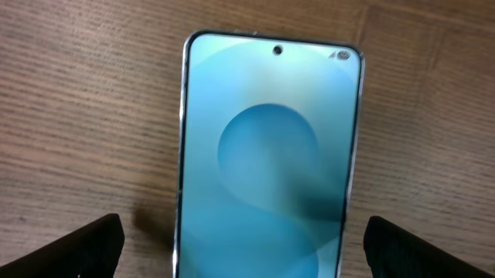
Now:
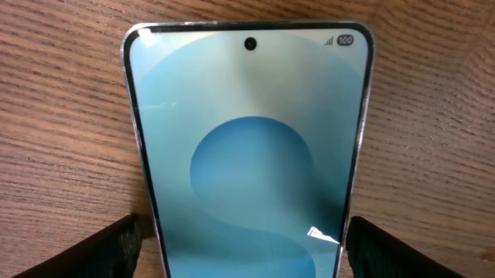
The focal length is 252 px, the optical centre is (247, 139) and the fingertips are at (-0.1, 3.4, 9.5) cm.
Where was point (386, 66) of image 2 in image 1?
[365, 100]
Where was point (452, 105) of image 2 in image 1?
[422, 126]
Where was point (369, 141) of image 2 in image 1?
[363, 160]
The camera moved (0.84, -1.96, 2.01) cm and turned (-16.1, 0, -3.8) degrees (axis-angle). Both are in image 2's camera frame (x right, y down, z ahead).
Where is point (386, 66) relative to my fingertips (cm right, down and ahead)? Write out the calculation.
Same point in image 1: (365, 100)
Lens distortion: small
Corrected for the turn = (365, 100) rotated by (16.1, 0, 3.8) degrees = (380, 31)
Parallax in y = 31 - 66 = -35 px
Pixels from centre = 31 - 139 = -108 px
Depth = (focal length × move down - pixels from centre × move ahead) / parallax = (252 × (-1.96) - (-108) × 2.01) / (-35) = (-493.92 - (-217.08)) / (-35) = -276.84 / (-35) = 7.9 cm
Right of the camera = (x - centre x) × depth / focal length = (386 - 247) × 7.9 / 252 = 4.4 cm
Down from the camera = (y - centre y) × depth / focal length = (66 - 139) × 7.9 / 252 = -2.3 cm
From the fingertips = (right, down, depth) - fingertips = (4.4, -2.3, 7.9) - (-0.1, 3.4, 9.5) = (4.5, -5.7, -1.6) cm
Would the fingertips close on that exact spot? no
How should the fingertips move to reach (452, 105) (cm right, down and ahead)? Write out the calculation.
Same point in image 1: (422, 126)
Lens distortion: small
Corrected for the turn = (422, 126) rotated by (16.1, 0, 3.8) degrees = (434, 65)
Parallax in y = 65 - 105 = -40 px
Pixels from centre = 65 - 139 = -74 px
Depth = (focal length × move down - pixels from centre × move ahead) / parallax = (252 × (-1.96) - (-74) × 2.01) / (-40) = (-493.92 - (-148.74)) / (-40) = -345.18 / (-40) = 8.6 cm
Right of the camera = (x - centre x) × depth / focal length = (452 - 247) × 8.6 / 252 = 7.0 cm
Down from the camera = (y - centre y) × depth / focal length = (105 - 139) × 8.6 / 252 = -1.2 cm
From the fingertips = (right, down, depth) - fingertips = (7.0, -1.2, 8.6) - (-0.1, 3.4, 9.5) = (7.1, -4.6, -0.9) cm
Would the fingertips close on that exact spot? no
